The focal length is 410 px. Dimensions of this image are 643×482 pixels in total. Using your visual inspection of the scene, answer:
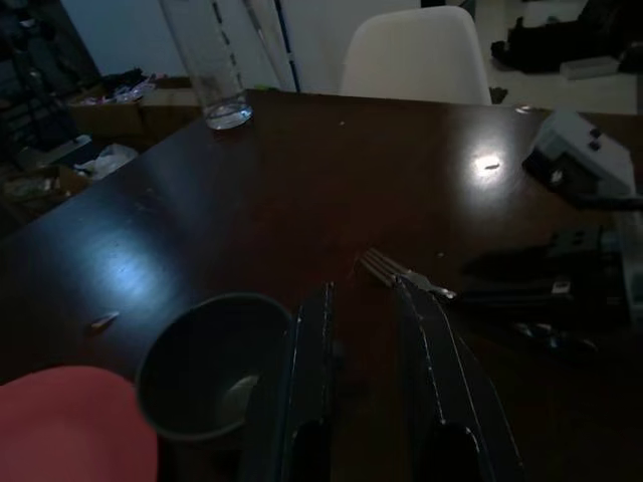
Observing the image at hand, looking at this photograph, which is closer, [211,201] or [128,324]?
[128,324]

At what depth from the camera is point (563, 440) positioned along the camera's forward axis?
217mm

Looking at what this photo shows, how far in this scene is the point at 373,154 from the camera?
1.660 feet

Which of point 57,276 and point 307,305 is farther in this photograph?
point 57,276

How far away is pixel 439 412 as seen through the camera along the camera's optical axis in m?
0.067

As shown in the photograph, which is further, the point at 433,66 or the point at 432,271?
the point at 433,66

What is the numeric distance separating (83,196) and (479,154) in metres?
0.545

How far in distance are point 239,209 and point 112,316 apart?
0.176 m

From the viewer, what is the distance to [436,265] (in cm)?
33.0

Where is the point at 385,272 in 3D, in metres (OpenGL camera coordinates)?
(0.049, -0.029, -0.338)

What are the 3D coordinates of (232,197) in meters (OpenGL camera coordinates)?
(-0.115, 0.050, -0.502)

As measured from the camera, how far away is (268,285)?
0.365 meters

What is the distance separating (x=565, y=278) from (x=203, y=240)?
1.135 ft

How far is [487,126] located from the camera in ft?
1.639

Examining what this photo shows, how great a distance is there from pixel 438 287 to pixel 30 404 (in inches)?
12.27

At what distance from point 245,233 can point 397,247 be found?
0.168 metres

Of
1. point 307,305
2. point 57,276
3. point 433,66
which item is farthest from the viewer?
point 433,66

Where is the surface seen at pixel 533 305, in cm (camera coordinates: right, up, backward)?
(12.3, -4.0, -24.0)

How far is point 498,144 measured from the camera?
1.516 ft

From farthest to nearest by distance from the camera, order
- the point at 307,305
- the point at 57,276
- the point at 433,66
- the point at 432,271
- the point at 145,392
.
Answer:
the point at 433,66 → the point at 57,276 → the point at 432,271 → the point at 145,392 → the point at 307,305

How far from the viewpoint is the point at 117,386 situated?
0.287 metres

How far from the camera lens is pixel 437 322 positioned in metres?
0.084

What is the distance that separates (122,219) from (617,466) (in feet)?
1.749
